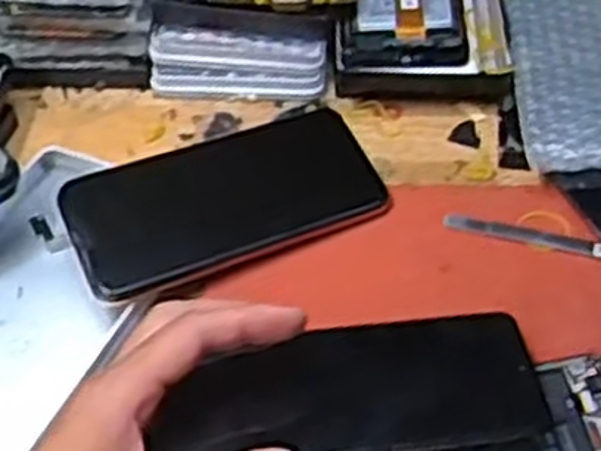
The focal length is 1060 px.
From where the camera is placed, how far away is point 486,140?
0.595 metres

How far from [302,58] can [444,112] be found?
8.9 cm

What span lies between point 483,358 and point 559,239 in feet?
0.338

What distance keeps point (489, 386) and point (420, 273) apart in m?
0.097

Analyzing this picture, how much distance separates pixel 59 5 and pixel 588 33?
0.301 meters

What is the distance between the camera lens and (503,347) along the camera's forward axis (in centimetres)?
48.2

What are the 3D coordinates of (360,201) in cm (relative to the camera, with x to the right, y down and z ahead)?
(3.3, -1.3, 57.1)

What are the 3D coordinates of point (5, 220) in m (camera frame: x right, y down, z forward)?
(-0.149, -0.005, 0.584)

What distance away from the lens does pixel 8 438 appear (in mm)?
505

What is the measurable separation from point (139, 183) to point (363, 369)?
0.163m

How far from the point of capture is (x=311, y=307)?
54.3 cm

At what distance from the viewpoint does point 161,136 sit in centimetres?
61.9

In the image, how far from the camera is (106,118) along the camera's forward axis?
2.068 ft

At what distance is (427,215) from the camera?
22.29 inches

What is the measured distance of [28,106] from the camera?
637mm

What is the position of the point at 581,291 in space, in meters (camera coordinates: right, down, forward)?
(0.142, 0.034, 0.525)

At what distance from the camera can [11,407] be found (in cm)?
51.6
